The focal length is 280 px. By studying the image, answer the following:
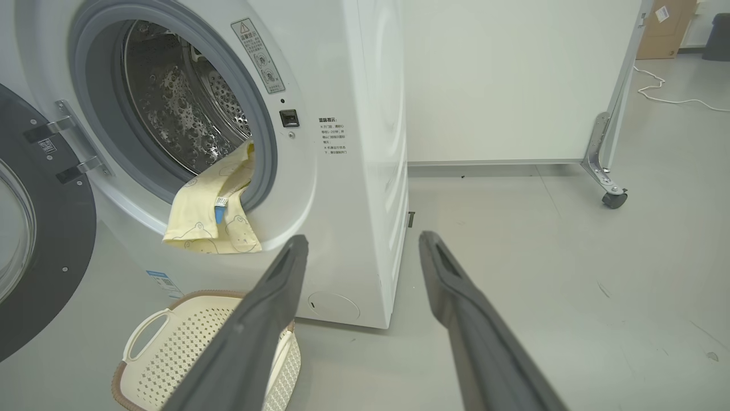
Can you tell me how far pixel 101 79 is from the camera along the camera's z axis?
0.41 meters

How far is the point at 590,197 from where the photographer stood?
880 millimetres

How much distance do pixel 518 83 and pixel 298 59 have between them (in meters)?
0.77

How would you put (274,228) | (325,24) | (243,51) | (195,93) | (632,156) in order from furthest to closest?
(632,156) > (195,93) > (274,228) > (243,51) > (325,24)

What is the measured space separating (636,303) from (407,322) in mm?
496

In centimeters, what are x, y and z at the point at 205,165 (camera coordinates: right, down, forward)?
(-35.2, -8.4, 61.1)

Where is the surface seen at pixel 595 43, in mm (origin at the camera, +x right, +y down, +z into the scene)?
(637, -446, 745)

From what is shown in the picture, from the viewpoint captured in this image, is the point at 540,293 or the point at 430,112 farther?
the point at 430,112

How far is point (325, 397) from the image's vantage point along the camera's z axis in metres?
0.52

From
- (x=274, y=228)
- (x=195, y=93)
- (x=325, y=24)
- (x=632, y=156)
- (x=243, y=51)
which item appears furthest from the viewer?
(x=632, y=156)

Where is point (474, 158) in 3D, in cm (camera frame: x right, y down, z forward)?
(38.4, -15.8, 97.7)

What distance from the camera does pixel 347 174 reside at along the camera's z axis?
14.64 inches

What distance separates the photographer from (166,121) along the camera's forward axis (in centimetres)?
55.8

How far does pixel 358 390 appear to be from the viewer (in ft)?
1.70

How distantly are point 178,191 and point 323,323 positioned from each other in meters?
0.41

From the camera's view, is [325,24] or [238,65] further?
[238,65]

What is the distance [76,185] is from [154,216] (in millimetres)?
131

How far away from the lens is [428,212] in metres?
0.93

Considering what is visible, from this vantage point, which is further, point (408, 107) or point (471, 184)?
point (471, 184)

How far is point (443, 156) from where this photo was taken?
987mm

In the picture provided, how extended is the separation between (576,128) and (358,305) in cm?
88.3

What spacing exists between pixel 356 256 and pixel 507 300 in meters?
0.40

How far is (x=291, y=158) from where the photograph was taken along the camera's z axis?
1.311 feet
